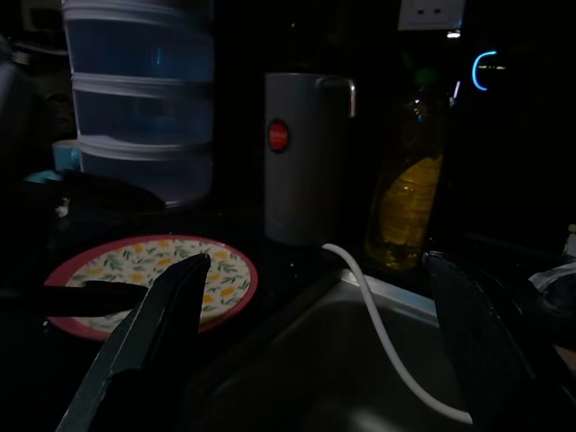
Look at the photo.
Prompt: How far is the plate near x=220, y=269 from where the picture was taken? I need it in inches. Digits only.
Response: 16.9

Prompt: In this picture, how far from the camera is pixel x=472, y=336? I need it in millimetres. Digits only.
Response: 81

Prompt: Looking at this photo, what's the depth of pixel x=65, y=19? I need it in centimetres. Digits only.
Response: 54.1

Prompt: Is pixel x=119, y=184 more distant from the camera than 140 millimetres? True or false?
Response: True

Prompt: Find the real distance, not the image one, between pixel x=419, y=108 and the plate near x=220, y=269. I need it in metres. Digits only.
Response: 0.306

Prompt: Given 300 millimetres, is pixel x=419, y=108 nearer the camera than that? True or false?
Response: False

